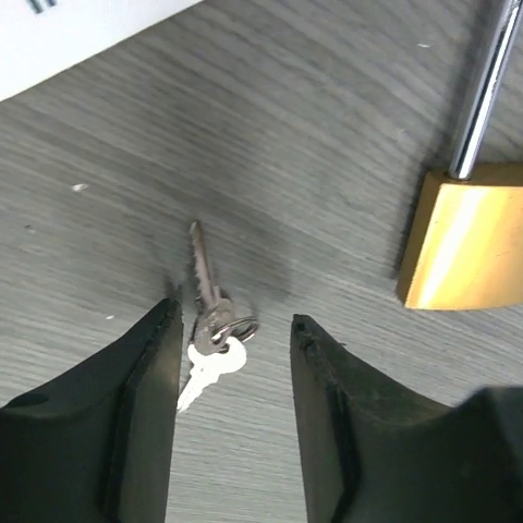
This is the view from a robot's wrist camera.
the padlock at pixel (506, 213) lateral side:
right
fingertip distance (the key at pixel (219, 364)) (centimeters):
3
